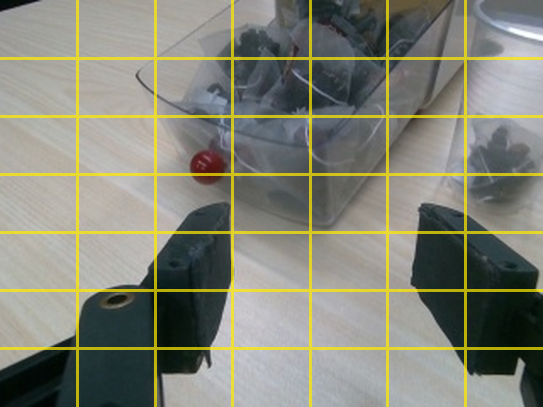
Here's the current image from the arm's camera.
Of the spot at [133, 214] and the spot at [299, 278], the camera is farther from the spot at [133, 214].
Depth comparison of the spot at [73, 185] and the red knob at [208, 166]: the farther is the spot at [73, 185].
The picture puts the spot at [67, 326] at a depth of 6.5 in.
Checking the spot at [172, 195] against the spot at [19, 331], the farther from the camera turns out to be the spot at [172, 195].
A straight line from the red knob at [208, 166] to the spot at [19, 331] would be 4.3 in long.
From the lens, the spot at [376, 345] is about 5.9 in away.
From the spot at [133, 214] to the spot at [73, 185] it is 2.0 in.
